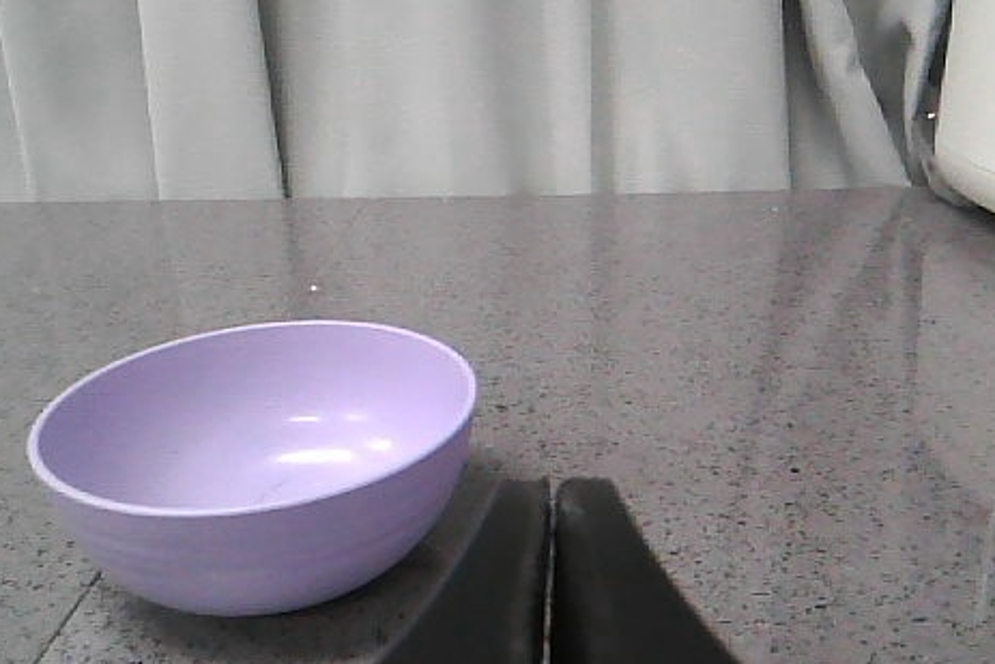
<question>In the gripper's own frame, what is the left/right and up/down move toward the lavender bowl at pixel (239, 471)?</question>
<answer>Shift 10.9 cm to the left and 12.4 cm down.</answer>
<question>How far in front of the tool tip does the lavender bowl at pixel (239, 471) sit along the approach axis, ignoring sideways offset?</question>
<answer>23.1 cm along the approach axis.</answer>
